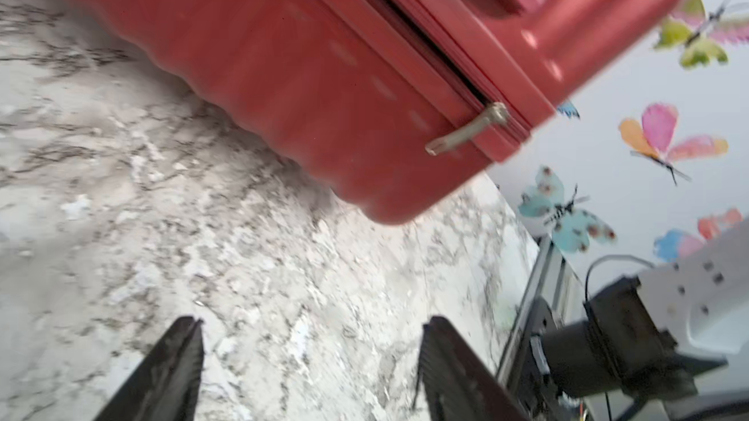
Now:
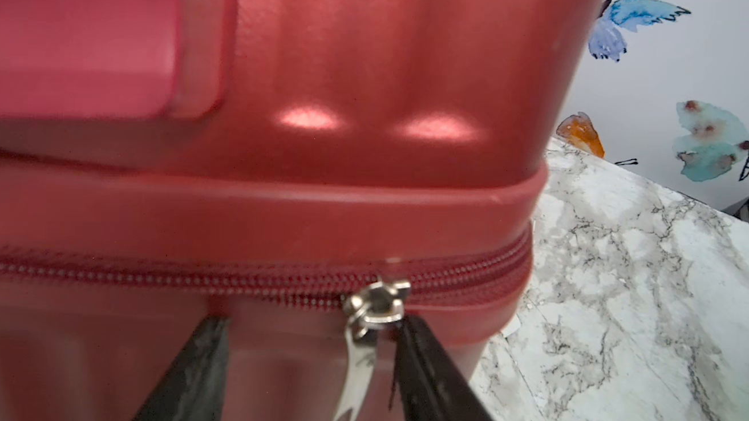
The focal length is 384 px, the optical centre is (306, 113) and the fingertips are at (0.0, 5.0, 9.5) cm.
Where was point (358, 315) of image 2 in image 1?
[493, 109]
